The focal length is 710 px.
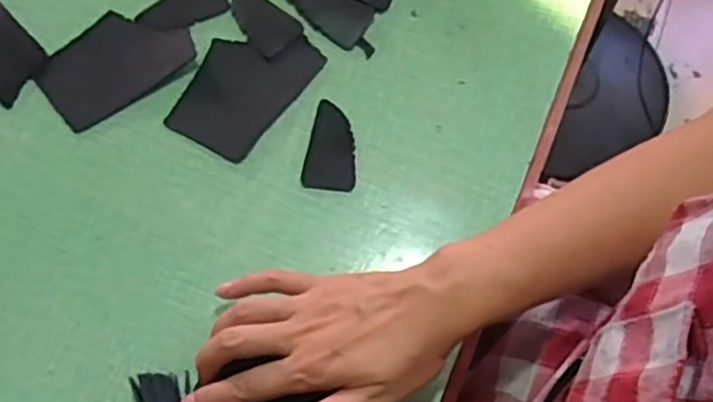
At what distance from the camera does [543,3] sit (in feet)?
1.78

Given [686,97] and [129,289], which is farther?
[686,97]

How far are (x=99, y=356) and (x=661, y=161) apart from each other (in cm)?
35.8

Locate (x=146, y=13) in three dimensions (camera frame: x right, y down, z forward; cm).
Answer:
(-15.8, -13.9, 54.1)

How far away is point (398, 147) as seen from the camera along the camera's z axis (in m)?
0.50

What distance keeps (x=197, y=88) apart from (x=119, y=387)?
21.6 centimetres

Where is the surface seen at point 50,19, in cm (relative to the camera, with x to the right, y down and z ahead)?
(-22.6, -13.2, 53.2)

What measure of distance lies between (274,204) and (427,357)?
0.16 metres

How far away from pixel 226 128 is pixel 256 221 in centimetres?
7.4

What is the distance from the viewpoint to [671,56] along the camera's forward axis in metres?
1.39

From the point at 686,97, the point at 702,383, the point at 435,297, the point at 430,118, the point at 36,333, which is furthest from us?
the point at 686,97

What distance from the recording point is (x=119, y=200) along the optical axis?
0.48 meters

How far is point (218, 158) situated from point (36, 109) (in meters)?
0.14

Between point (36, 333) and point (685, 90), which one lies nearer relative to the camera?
point (36, 333)

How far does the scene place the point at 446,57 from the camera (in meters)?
0.53

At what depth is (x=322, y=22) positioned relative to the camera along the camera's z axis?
533mm

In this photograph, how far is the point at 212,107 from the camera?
1.678 ft

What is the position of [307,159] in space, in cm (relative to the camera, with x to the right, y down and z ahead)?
(-3.4, -2.8, 49.4)

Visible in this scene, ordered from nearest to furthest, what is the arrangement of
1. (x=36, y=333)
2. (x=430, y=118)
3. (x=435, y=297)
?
1. (x=435, y=297)
2. (x=36, y=333)
3. (x=430, y=118)

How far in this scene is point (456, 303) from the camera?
38.5cm

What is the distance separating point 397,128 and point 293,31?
0.11 meters

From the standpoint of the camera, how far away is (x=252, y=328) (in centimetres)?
39.4

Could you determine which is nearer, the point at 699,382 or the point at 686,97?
the point at 699,382
